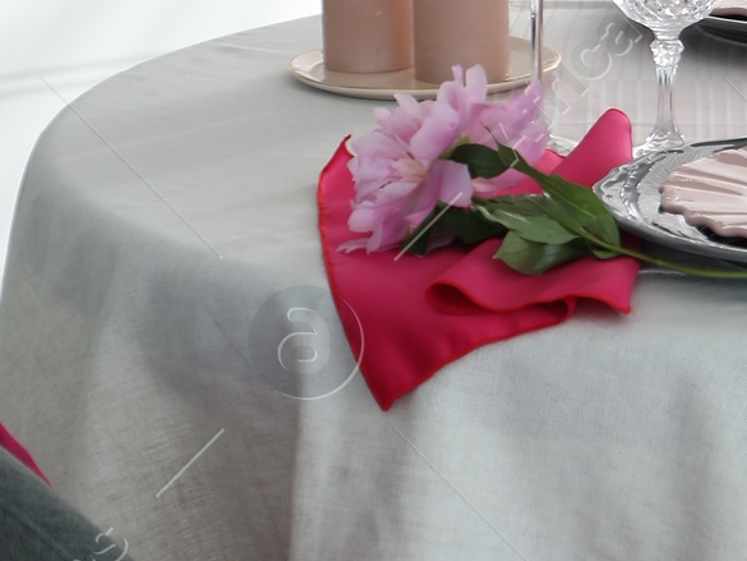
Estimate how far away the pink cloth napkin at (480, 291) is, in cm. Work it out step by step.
Opposite edges: (331, 293), (637, 261)
Actual size ≈ 16.0 cm
Size in pixels = √((637 - 331)² + (293 - 261)²) = 308 px
Focal length ≈ 3180 px
Distance = focal length × actual size / size in pixels = 3180 × 16.0 / 308 = 165.2 cm
